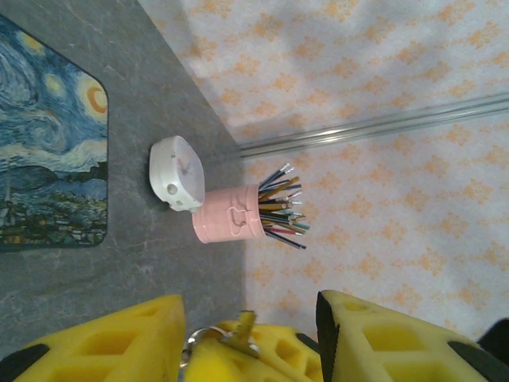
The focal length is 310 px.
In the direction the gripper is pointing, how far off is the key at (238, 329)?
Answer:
The forward offset of the key at (238, 329) from the gripper's fingertips along the gripper's axis is 1.5 centimeters.
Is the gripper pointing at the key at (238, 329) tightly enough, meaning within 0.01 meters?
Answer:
No
